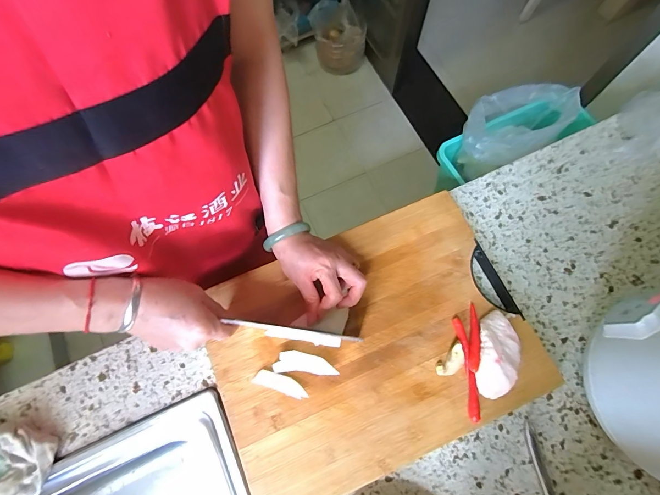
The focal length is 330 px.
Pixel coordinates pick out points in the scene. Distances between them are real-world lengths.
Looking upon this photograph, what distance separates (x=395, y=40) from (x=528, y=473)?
1.451m

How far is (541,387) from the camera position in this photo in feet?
1.312

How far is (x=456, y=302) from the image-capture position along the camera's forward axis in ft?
1.485

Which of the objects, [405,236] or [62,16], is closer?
[62,16]

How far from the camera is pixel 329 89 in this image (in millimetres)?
1510

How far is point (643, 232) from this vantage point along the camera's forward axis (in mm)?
505

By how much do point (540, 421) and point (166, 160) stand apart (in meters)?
0.509

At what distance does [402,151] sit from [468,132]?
0.912 m

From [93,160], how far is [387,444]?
40.4 centimetres

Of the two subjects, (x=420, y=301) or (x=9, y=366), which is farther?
(x=9, y=366)

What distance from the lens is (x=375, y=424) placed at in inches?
15.78

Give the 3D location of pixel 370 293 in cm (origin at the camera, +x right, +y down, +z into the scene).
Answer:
(5.5, 6.3, 45.5)

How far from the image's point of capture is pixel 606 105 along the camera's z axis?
2.515ft

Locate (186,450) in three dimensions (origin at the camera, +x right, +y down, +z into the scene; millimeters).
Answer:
(-258, 362, 589)

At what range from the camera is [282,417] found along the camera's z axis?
40.3 centimetres

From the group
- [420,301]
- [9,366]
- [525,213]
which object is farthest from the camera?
[9,366]

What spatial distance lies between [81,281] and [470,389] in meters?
0.433

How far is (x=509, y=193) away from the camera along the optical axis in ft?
1.725

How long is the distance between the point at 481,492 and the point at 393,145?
1.300 m

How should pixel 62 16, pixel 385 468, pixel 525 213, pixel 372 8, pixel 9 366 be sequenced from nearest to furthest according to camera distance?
pixel 62 16
pixel 385 468
pixel 525 213
pixel 9 366
pixel 372 8

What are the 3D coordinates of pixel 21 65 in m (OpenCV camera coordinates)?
(-0.137, -0.081, 0.145)

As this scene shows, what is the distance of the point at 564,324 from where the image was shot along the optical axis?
0.461m
